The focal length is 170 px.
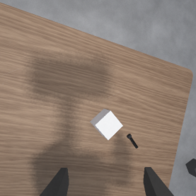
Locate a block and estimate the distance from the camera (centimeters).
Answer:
(195, 168), 35.0 centimeters

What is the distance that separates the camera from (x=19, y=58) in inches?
10.67

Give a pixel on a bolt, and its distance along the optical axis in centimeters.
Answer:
(132, 140), 32.3 centimeters

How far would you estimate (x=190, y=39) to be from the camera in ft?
1.192

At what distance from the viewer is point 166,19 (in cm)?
34.4

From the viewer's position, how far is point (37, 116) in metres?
0.281

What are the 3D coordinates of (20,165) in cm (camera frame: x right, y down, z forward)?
(-12.3, 10.9, 27.6)

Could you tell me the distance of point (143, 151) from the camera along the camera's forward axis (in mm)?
340

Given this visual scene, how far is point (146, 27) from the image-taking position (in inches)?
13.08

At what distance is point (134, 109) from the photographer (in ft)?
1.084

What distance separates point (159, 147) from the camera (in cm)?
35.1

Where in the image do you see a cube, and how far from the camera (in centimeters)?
(106, 124), 27.8 centimeters
